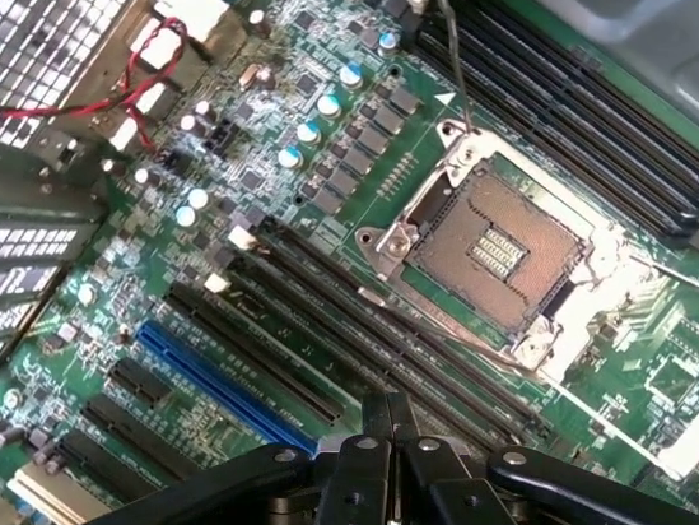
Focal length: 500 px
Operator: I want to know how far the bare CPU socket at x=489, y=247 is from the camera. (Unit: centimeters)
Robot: 20.9
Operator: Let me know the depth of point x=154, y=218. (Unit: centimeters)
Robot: 21.6
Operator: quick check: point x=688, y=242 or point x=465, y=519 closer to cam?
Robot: point x=465, y=519
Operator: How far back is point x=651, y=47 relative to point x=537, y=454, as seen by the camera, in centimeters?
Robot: 8.1
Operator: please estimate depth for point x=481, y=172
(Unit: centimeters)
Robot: 20.5
